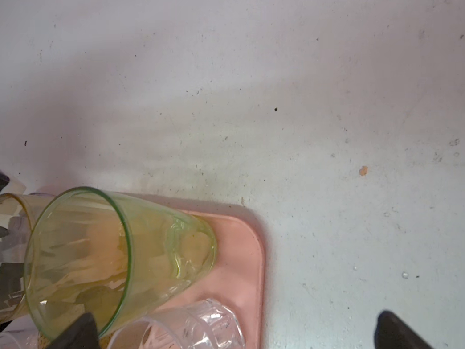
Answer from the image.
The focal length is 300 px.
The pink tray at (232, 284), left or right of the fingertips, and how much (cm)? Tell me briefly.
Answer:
Something like 0.3cm right.
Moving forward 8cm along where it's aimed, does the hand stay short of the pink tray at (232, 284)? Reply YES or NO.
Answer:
YES
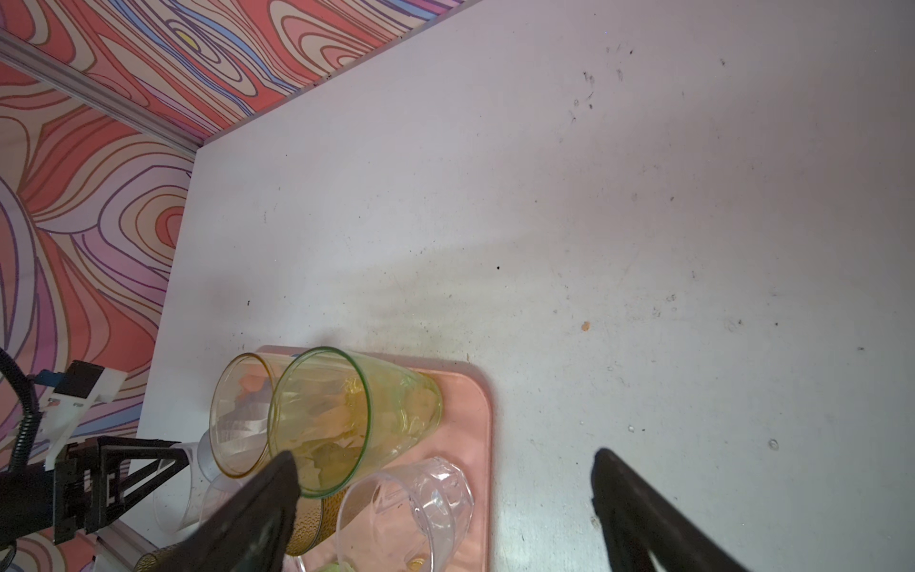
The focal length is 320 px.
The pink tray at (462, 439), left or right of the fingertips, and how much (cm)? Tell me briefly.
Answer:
Something like 2.4cm right.
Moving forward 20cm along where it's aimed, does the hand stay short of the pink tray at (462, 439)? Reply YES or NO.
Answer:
NO
